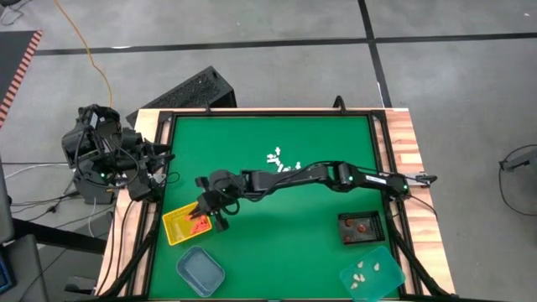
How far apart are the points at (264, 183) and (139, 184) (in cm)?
32.2
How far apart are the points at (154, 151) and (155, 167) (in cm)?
6.7
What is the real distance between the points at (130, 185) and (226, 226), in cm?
36.8
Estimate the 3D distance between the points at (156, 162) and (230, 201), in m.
0.233
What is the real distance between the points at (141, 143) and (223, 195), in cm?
27.5
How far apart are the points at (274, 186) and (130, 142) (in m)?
0.390
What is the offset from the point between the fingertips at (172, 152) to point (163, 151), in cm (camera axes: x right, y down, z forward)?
-3.2, -0.2, 1.4
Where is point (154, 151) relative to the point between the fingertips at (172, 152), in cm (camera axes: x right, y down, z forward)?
-5.3, -0.2, 0.8
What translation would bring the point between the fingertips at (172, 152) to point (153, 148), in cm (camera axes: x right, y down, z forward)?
-5.3, -0.9, 0.3
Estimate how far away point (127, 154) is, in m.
0.674
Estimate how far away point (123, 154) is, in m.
0.674
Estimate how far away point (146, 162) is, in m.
0.671
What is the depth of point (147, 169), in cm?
68.3
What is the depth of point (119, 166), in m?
0.683
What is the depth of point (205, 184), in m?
0.813
